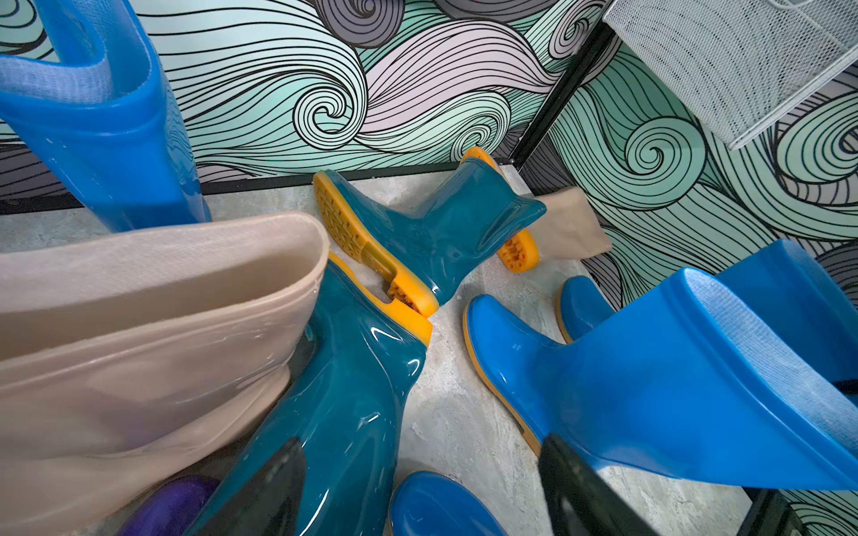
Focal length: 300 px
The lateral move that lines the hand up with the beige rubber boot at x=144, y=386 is 11.9 centimeters to the left.
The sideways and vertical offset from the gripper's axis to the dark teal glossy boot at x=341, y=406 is 7.8 centimeters to the left and 14.6 centimeters down.
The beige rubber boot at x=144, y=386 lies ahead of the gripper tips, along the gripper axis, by 3.2 centimeters.
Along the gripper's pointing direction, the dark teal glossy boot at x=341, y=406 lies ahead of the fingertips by 13.9 centimeters.
